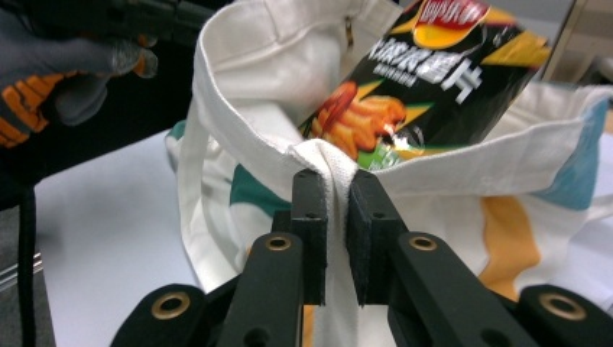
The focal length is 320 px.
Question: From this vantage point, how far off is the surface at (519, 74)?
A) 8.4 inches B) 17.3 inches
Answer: A

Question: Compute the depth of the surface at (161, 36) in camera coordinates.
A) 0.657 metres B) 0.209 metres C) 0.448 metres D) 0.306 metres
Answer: B

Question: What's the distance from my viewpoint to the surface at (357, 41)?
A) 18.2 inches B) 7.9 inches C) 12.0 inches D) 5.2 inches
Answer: C

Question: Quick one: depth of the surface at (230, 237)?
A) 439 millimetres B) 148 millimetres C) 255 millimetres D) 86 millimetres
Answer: C

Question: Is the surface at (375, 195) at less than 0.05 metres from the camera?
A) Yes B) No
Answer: B

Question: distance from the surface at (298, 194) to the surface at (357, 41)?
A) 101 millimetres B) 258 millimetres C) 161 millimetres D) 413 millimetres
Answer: B

